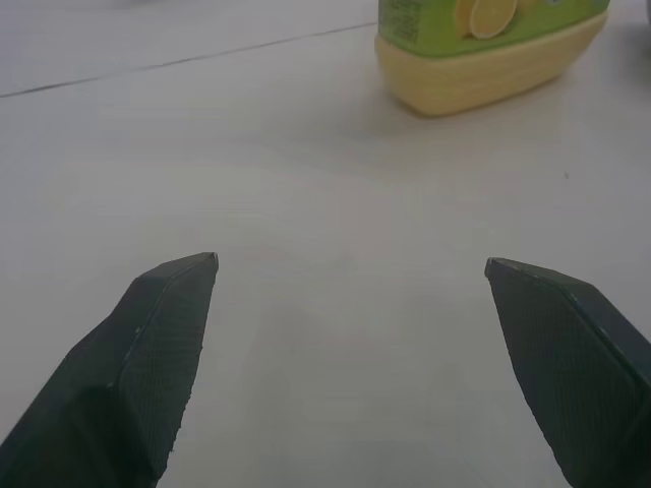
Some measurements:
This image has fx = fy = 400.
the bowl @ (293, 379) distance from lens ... No bowl visible
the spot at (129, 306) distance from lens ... 67 millimeters
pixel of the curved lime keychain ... Curved lime keychain not visible
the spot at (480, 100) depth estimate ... 213 millimeters
